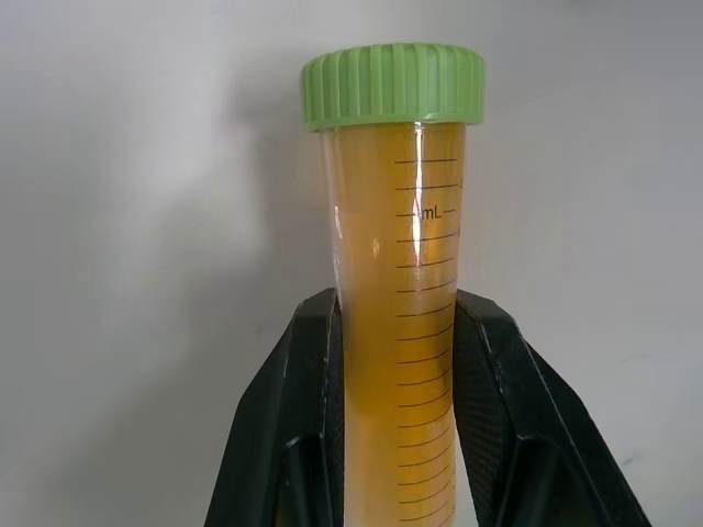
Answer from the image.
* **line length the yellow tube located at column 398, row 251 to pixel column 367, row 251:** 0.6 cm.
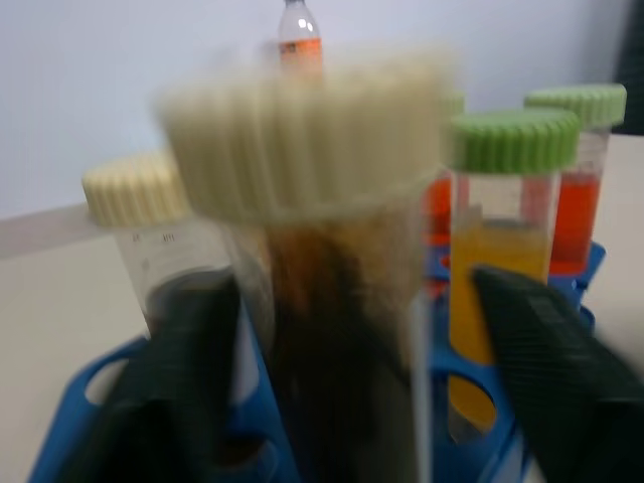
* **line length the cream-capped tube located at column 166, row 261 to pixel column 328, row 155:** 5.9 cm.
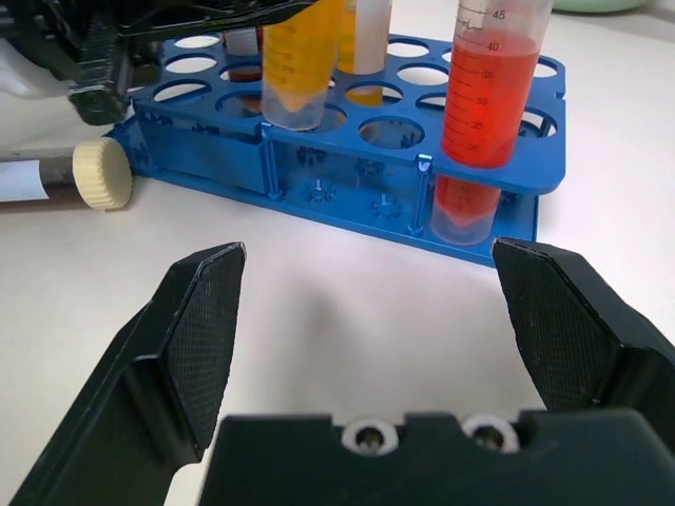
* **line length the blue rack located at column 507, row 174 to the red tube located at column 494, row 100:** 2.9 cm.
